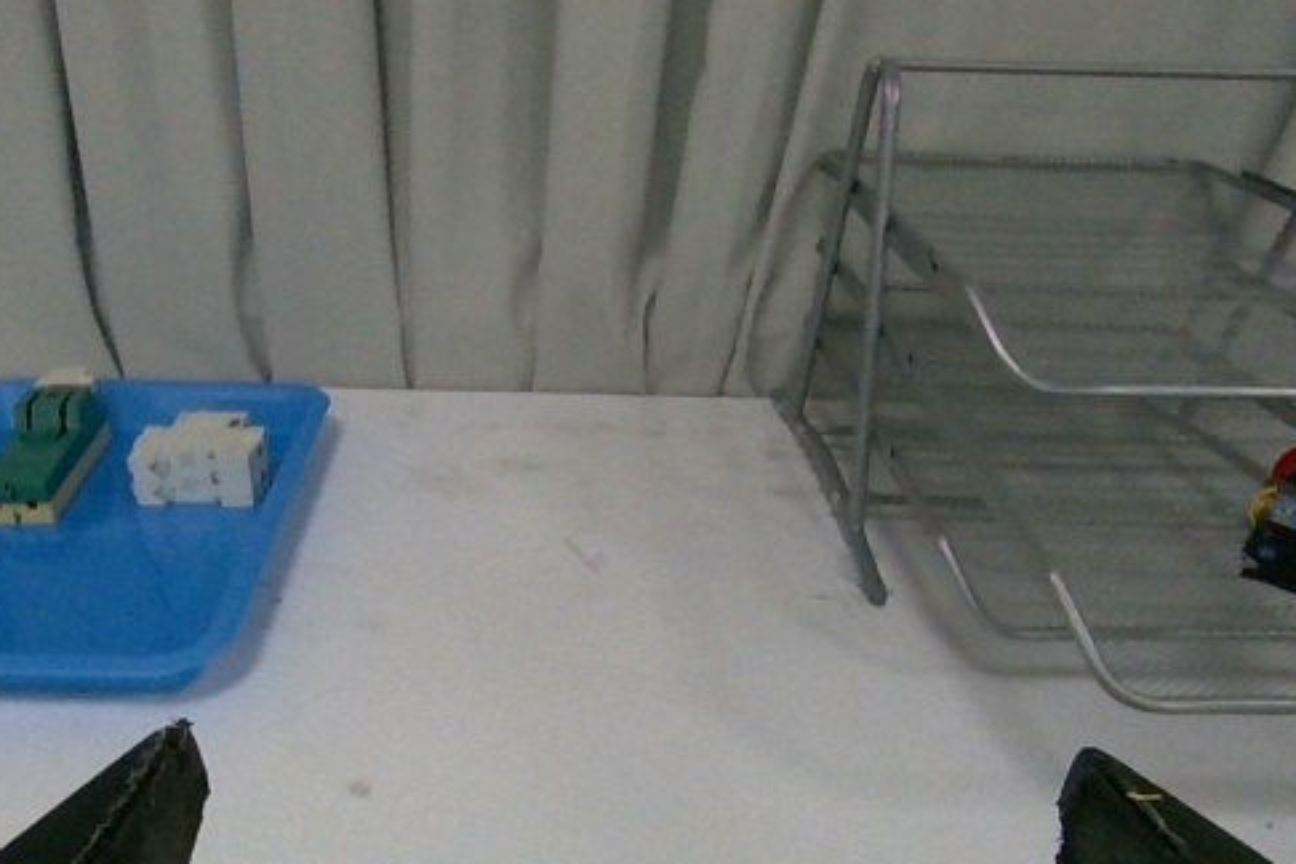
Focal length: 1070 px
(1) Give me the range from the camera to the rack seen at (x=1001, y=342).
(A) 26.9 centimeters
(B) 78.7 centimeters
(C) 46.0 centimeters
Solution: (C)
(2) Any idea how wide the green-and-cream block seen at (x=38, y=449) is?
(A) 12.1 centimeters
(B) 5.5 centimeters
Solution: (B)
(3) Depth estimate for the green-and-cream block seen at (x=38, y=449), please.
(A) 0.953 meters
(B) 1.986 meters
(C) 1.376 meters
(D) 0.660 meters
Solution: (D)
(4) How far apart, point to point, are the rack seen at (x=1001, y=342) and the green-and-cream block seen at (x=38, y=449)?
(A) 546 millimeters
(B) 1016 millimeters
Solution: (A)
